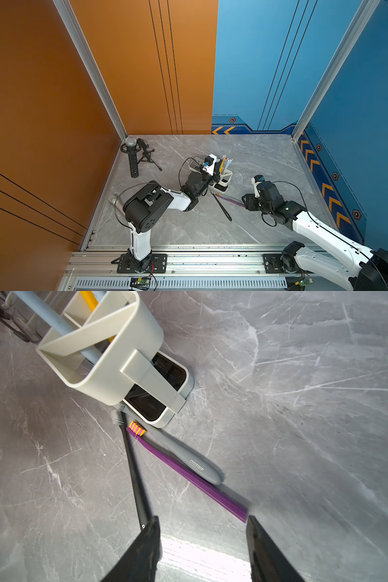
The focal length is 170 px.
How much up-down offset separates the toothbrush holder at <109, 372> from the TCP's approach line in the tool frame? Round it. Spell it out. seven centimetres up
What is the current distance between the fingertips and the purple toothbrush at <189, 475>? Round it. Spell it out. nine centimetres
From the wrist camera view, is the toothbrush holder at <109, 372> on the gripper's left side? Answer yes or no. yes
